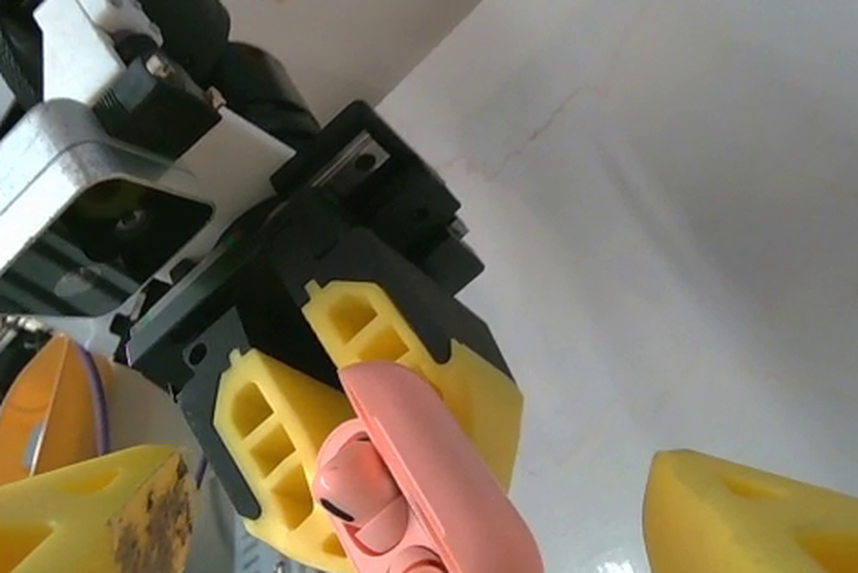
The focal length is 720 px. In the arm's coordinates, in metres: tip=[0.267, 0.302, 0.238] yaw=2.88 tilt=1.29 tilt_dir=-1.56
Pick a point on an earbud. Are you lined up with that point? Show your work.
Earbud: pixel (357, 489)
Going straight down, the gripper lands: below the image
Error right in the image ≈ -0.038 m
Error up in the image ≈ 0.015 m
Image right, in the arm's axes = (cos(yaw), sin(yaw)) = (cos(2.88), sin(2.88)) = (-0.966, 0.259)
Image up, in the arm's axes = (-sin(yaw), cos(yaw)) = (-0.259, -0.966)
Move = error right · image right + error up · image up = -0.038 · (-0.966, 0.259) + 0.015 · (-0.259, -0.966) = (0.033, -0.024) m
New position = tip + move = (0.267, 0.302) + (0.033, -0.024) = (0.300, 0.278) m
Length of the move = √(0.033² + (-0.024)²) = 0.041 m
Lined up (within 0.02 m)? 0.041 ≥ 0.02, so no
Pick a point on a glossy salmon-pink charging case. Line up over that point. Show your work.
Glossy salmon-pink charging case: pixel (445, 557)
Going straight down, the gripper lands: below the image
Error right in the image ≈ -0.017 m
Error up in the image ≈ -0.001 m
Image right, in the arm's axes = (cos(yaw), sin(yaw)) = (cos(2.88), sin(2.88)) = (-0.966, 0.259)
Image up, in the arm's axes = (-sin(yaw), cos(yaw)) = (-0.259, -0.966)
Move = error right · image right + error up · image up = -0.017 · (-0.966, 0.259) + (-0.001) · (-0.259, -0.966) = (0.017, -0.003) m
New position = tip + move = (0.267, 0.302) + (0.017, -0.003) = (0.284, 0.299) m
Length of the move = √(0.017² + (-0.003)²) = 0.017 m
Lined up already (within 0.02 m)? 0.017 < 0.02, so yes
